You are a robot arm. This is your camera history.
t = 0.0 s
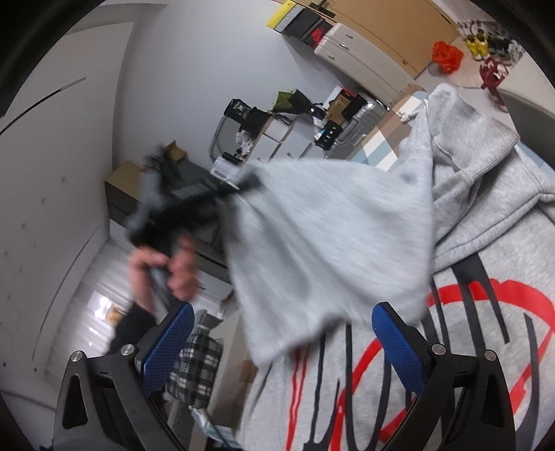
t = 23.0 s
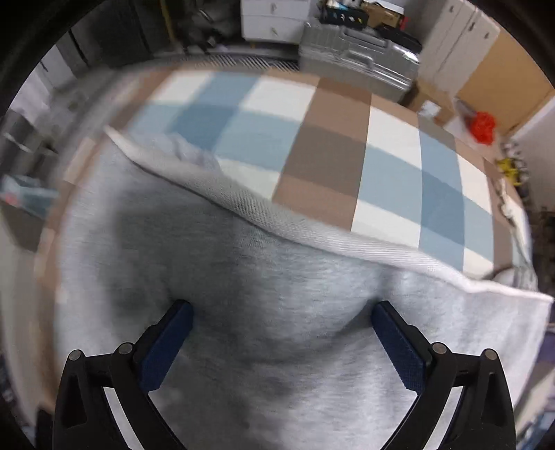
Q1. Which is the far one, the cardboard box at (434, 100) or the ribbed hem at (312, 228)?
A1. The cardboard box sits farther back.

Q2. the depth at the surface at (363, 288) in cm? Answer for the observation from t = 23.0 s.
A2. Its depth is about 12cm.

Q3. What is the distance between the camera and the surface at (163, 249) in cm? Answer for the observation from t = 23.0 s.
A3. 12cm or so.

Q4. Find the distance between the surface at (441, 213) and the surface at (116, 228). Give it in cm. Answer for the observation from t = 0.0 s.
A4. Close to 355cm.

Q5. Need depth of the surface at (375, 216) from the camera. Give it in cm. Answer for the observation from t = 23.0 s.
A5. The depth is 14cm.

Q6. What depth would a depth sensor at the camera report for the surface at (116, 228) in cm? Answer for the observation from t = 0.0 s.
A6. About 248cm.

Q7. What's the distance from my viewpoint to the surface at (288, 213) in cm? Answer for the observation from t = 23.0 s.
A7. The camera is 12cm from the surface at (288, 213).

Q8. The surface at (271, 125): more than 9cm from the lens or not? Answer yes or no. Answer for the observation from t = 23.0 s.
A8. yes

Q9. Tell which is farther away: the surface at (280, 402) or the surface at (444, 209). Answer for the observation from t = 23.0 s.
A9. The surface at (444, 209), it's more distant.

